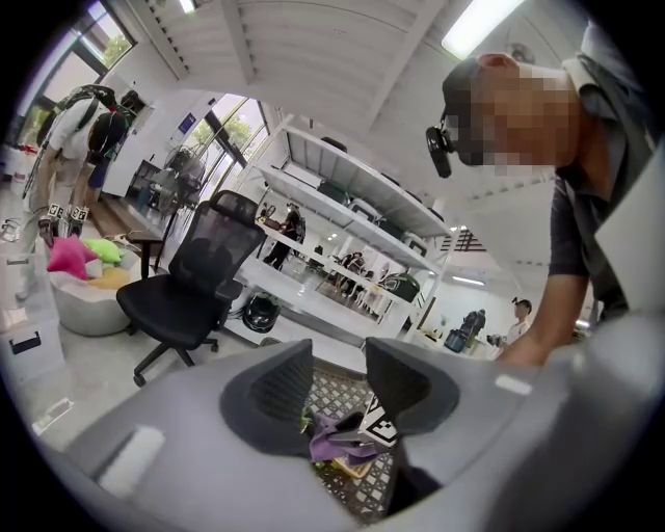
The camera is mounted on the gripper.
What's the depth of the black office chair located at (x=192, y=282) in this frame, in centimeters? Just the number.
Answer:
77.9
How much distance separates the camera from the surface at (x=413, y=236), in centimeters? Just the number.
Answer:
147.4
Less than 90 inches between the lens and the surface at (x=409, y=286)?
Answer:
Yep.
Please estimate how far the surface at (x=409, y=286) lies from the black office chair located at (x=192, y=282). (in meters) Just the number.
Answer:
1.706
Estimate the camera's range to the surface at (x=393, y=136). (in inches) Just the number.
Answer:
66.7
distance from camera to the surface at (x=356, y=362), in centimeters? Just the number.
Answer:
155.3
